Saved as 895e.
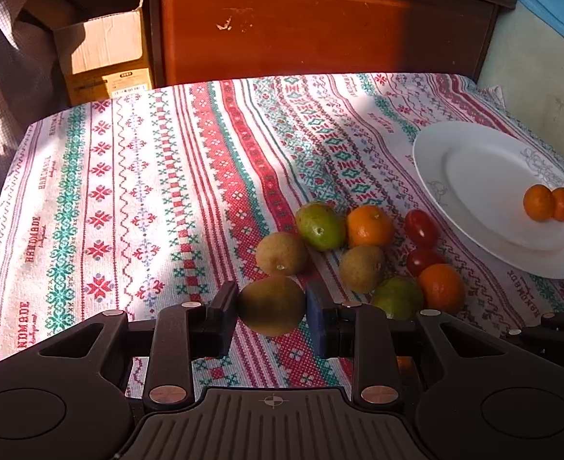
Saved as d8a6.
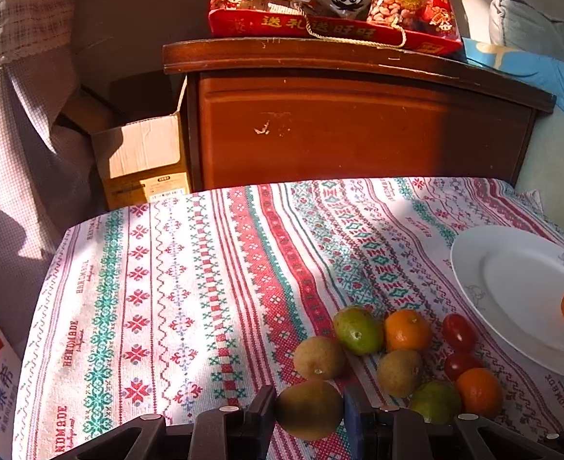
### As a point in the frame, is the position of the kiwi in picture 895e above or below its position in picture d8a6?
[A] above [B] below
[A]

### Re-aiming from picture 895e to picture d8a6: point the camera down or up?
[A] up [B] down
[A]

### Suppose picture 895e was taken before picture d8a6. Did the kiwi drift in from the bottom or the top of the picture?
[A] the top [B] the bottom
[A]

